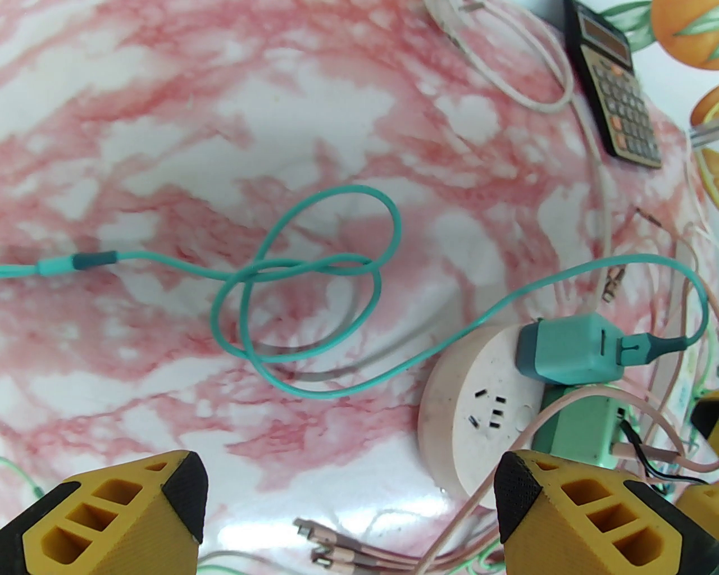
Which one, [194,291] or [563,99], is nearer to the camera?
[194,291]

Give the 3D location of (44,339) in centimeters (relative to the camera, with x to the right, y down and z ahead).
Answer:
(-14.2, 2.3, 13.1)

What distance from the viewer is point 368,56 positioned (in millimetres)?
197

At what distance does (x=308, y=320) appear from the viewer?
0.568 ft

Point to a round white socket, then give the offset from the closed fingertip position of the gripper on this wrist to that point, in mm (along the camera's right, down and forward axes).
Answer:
[477, 413], offset (64, 11, 67)

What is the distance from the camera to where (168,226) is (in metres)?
0.156

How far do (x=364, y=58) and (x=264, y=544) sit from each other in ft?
0.904

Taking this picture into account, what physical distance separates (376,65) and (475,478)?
0.758 ft

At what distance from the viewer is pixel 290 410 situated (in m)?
0.167

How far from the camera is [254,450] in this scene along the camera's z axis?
6.29 inches

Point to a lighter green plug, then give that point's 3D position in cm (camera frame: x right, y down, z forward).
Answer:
(578, 429), at (11.1, 6.7, 14.6)

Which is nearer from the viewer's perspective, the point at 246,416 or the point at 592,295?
the point at 246,416

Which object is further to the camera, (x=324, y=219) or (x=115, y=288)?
(x=324, y=219)

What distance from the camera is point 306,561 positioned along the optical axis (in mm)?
161

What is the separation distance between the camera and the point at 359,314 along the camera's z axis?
18.1 cm

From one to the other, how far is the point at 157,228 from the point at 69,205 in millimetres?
51

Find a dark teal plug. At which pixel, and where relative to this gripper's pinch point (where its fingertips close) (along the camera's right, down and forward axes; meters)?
[570, 351], offset (0.101, -0.019, 0.049)

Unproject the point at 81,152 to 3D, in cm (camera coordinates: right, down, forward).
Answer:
(-13.3, -6.8, 14.1)

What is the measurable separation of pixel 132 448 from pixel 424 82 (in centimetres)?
25.9

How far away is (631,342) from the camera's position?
0.133 m
